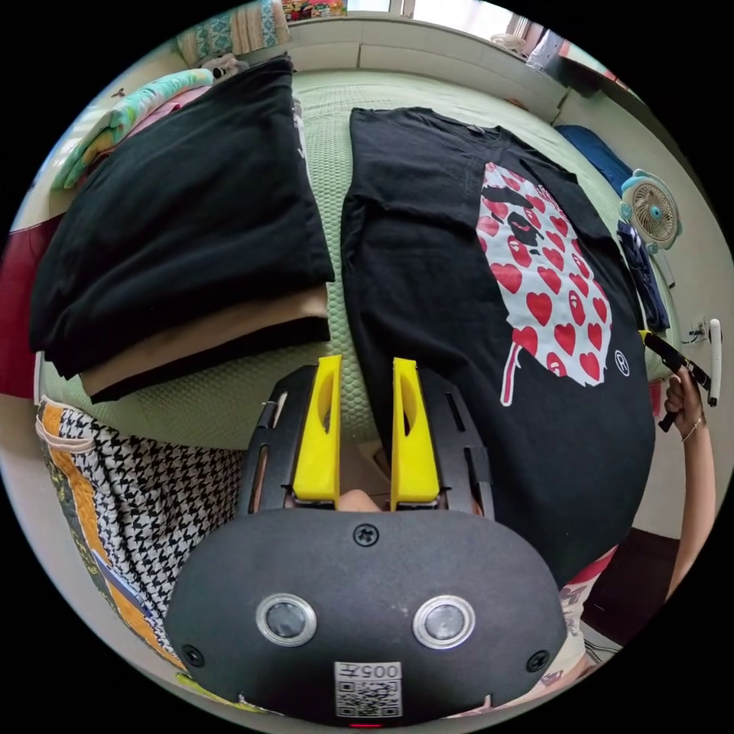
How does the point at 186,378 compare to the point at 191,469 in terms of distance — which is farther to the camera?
the point at 191,469

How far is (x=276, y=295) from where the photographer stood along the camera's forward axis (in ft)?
0.479

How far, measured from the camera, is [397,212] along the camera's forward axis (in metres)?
0.187

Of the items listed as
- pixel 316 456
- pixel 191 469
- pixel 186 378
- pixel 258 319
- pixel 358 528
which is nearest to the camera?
pixel 358 528

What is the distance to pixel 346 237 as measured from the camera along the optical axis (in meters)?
0.184

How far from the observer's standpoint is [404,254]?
0.188 m

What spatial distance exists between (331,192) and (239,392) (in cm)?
23.8

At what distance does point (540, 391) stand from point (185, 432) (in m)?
0.405

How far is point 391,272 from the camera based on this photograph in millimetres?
188

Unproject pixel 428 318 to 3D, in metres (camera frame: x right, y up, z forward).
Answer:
(0.052, 0.050, 0.189)

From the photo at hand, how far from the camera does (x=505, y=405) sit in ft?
0.592

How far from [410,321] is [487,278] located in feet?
0.324

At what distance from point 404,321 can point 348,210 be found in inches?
5.25

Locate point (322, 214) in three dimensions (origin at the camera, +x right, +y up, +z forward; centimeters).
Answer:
(-5.2, 16.7, 18.8)

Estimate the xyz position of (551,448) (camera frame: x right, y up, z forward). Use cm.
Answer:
(18.4, -7.7, 16.6)

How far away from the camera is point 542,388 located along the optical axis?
18.5 cm

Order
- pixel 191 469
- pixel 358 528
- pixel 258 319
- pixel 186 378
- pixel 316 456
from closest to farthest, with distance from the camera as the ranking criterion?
1. pixel 358 528
2. pixel 316 456
3. pixel 258 319
4. pixel 186 378
5. pixel 191 469

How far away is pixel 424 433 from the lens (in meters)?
0.083

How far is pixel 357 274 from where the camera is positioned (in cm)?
18.6

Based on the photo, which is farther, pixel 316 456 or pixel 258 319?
pixel 258 319

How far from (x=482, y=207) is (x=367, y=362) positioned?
0.816 ft

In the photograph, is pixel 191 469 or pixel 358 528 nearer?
pixel 358 528

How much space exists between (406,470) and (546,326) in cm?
23.4
